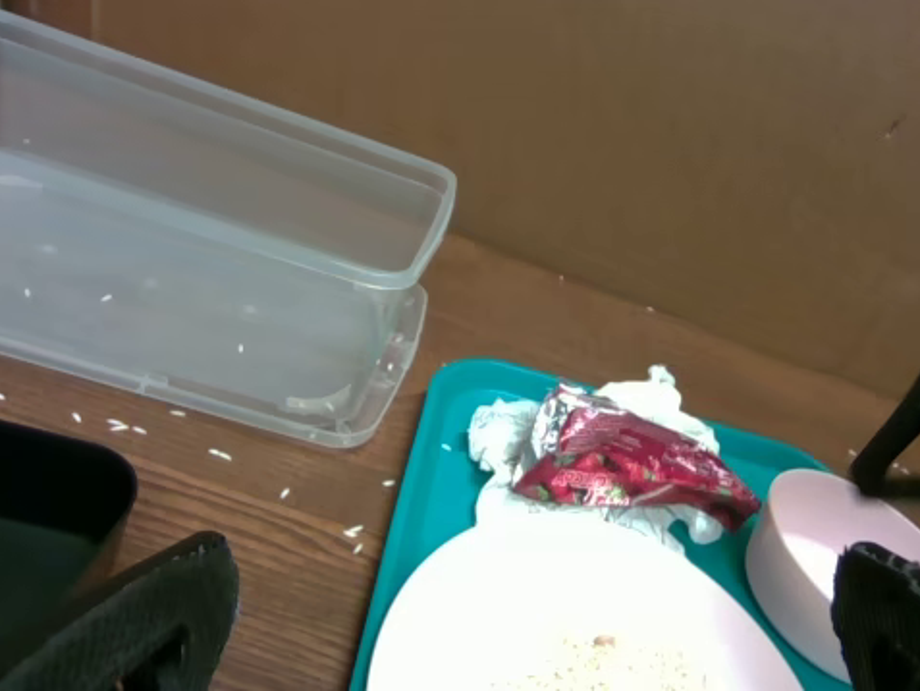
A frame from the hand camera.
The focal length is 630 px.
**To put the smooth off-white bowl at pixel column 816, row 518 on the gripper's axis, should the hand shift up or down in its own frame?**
down

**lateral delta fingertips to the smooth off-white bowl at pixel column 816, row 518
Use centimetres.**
right by 14.7 cm

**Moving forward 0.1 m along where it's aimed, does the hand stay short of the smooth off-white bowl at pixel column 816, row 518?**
yes

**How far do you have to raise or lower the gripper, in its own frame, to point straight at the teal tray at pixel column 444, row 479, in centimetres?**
down by 13.7 cm

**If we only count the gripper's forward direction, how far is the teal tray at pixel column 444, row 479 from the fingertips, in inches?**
7.7 in

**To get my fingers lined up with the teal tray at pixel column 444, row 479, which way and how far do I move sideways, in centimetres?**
left by 5.0 cm

